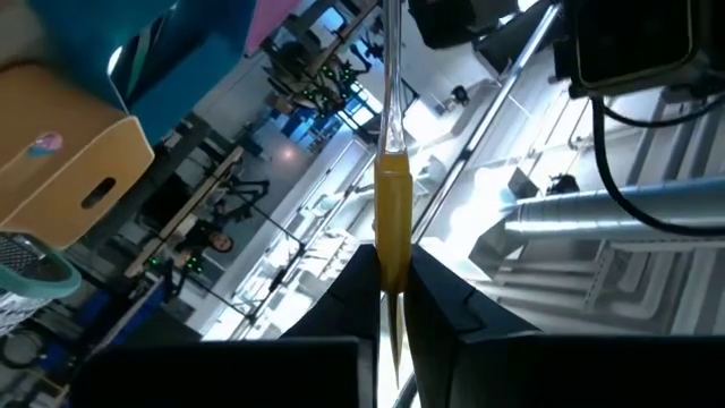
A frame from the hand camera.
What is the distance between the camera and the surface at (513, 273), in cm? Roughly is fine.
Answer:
About 227 cm.
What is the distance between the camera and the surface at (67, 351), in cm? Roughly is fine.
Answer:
About 268 cm.
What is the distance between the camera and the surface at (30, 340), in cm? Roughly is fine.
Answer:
About 255 cm.
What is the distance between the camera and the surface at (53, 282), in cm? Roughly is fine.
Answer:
About 32 cm.
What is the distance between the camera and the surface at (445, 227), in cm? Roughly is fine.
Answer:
About 289 cm.
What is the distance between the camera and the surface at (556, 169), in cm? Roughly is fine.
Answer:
About 253 cm.
